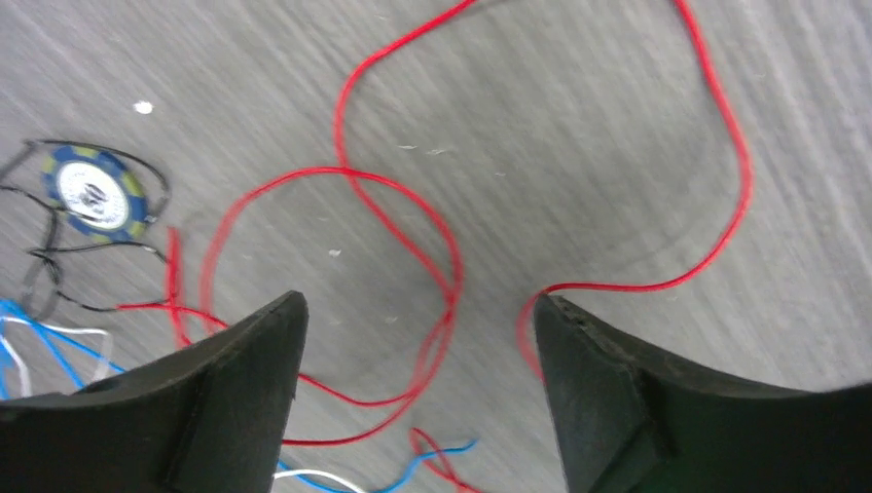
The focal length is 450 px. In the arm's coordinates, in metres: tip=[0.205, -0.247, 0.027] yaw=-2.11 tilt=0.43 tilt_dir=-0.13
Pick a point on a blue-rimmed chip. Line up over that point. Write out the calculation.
Blue-rimmed chip: at (92, 185)
Spot straight below the gripper: (434, 277)
Error right in the picture ≈ -0.128 m
Error up in the picture ≈ 0.029 m
Picture right, in the arm's axes = (cos(yaw), sin(yaw)) = (cos(-2.11), sin(-2.11)) = (-0.513, -0.858)
Picture up, in the arm's axes = (-sin(yaw), cos(yaw)) = (0.858, -0.513)
Move = error right × picture right + error up × picture up = -0.128 × (-0.513, -0.858) + 0.029 × (0.858, -0.513) = (0.091, 0.095) m
Goal = tip + move = (0.205, -0.247) + (0.091, 0.095) = (0.296, -0.152) m
Length of the move = √(0.091² + 0.095²) = 0.132 m
Lined up already (within 0.02 m)? 0.132 ≥ 0.02, so no
